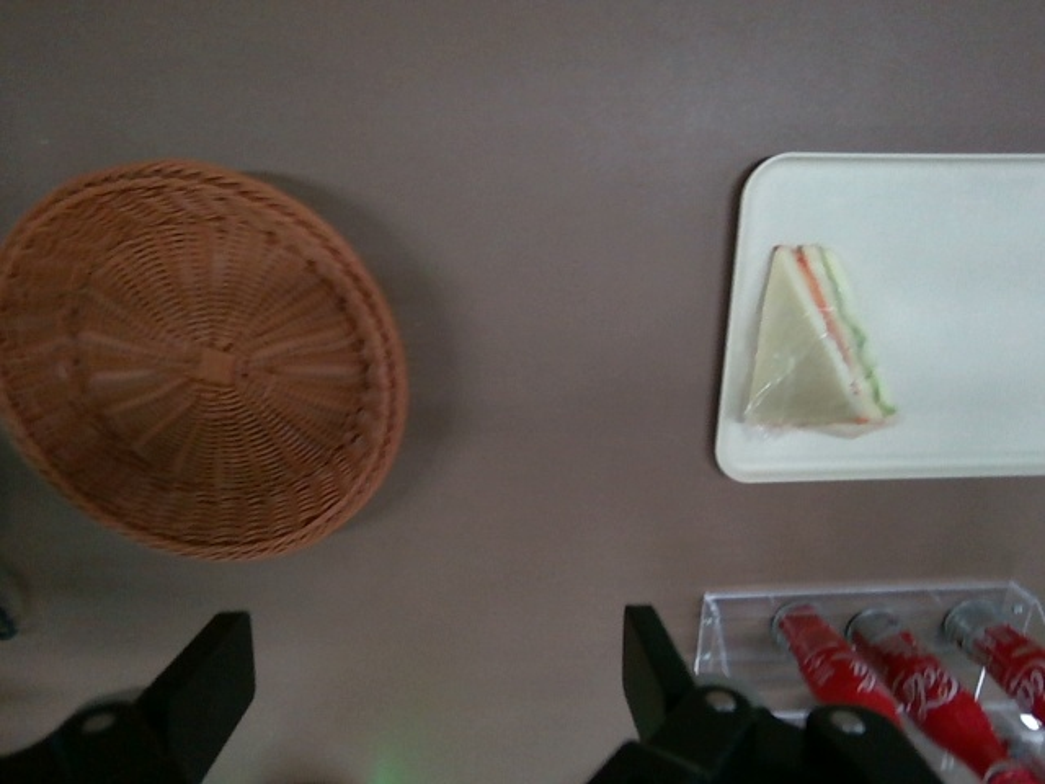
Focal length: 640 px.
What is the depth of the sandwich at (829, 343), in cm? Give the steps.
Actual span: about 13.0 cm
Opposite edges: (815, 429), (841, 272)
Span in pixels = sqrt((841 - 815)^2 + (429 - 272)^2) = 159 px
Distance from the camera = focal length * actual span / span in pixels = 640 * 13.0 / 159 = 52.3 cm
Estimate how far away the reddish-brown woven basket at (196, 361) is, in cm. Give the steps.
Actual span: about 29.0 cm
Opposite edges: (204, 164), (204, 557)
Span in pixels = 557 - 164 = 393 px
Distance from the camera = focal length * actual span / span in pixels = 640 * 29.0 / 393 = 47.2 cm
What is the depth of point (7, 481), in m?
0.520
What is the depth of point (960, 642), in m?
0.597
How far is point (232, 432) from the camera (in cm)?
50.4
